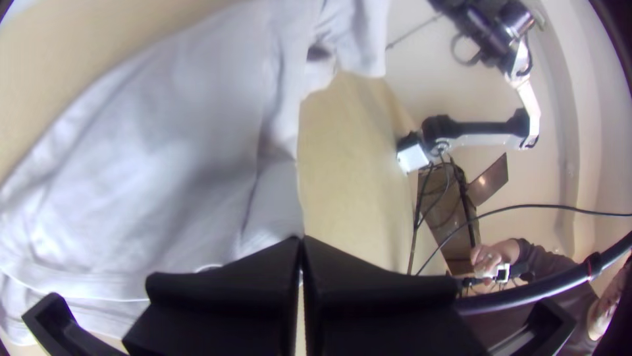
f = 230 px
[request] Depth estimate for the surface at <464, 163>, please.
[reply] 0.962 metres
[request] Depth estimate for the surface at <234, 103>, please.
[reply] 0.223 metres
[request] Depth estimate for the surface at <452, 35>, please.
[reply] 0.821 metres
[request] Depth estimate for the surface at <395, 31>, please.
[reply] 0.932 metres
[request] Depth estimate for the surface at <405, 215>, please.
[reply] 0.425 metres
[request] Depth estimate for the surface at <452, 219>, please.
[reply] 0.735 metres
